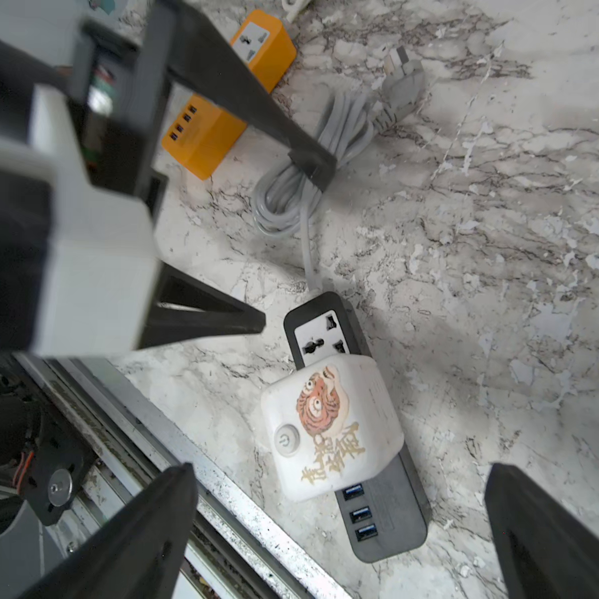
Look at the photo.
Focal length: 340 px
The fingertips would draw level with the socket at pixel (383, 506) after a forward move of 6.7 centimeters.
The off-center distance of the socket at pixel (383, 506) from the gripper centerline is 3.1 centimeters right.
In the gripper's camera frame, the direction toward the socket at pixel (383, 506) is down.
